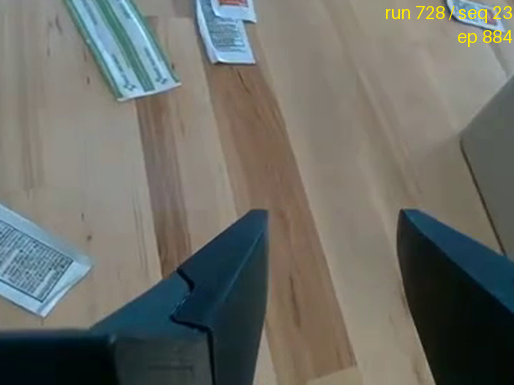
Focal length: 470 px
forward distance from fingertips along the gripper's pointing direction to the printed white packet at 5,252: 79 mm
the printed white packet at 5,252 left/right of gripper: Left
